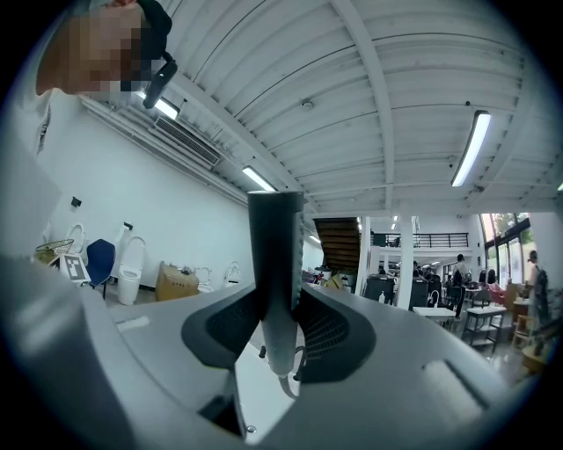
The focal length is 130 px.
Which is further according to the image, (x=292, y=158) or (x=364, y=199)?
(x=364, y=199)

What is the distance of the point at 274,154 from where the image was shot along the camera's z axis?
207.7cm

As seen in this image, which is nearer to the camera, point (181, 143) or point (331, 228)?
point (181, 143)

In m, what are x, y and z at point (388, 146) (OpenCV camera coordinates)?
(1.299, -0.898, 1.212)

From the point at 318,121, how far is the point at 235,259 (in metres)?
3.43

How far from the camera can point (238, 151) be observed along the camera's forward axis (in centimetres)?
215.5

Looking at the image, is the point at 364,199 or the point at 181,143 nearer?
the point at 181,143

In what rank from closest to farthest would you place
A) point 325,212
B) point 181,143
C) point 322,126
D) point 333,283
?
1. point 322,126
2. point 181,143
3. point 333,283
4. point 325,212

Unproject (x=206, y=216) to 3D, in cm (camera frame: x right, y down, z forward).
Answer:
(-169.4, -9.9, 282.6)

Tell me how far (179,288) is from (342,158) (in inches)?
126.38

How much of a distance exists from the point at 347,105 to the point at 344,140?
18.96 inches

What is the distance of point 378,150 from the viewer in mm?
1465

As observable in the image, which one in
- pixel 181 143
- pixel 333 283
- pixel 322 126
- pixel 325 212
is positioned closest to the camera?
pixel 322 126

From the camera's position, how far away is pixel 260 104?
4.177ft

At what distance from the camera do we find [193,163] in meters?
2.14

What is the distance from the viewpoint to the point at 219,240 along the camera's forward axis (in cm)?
305.3

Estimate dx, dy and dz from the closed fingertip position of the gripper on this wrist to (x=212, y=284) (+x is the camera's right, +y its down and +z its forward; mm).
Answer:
(-1618, 1472, 2715)

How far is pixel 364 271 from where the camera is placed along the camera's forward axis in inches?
110.23

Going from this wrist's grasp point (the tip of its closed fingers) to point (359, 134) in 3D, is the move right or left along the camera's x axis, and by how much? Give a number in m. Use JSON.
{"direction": "right", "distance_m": 0.997}

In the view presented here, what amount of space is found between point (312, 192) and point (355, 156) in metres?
1.31

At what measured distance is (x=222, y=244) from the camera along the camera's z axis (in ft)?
10.17

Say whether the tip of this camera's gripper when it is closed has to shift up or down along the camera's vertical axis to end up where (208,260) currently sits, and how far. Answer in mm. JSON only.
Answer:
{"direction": "down", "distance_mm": 865}

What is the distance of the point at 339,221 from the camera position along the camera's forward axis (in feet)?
11.95

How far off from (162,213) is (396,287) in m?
4.92

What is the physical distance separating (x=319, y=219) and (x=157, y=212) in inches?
157.97

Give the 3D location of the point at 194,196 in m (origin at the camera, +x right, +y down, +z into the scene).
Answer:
(-1.877, -0.541, 2.618)

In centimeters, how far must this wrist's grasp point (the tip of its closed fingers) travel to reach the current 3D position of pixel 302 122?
185.8
